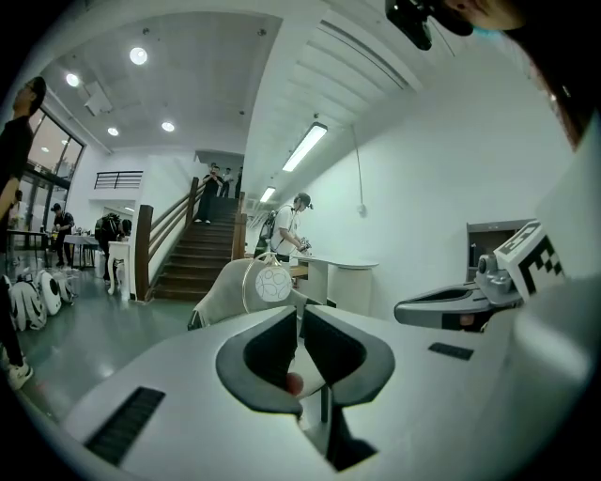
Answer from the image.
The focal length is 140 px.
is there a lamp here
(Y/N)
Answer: Y
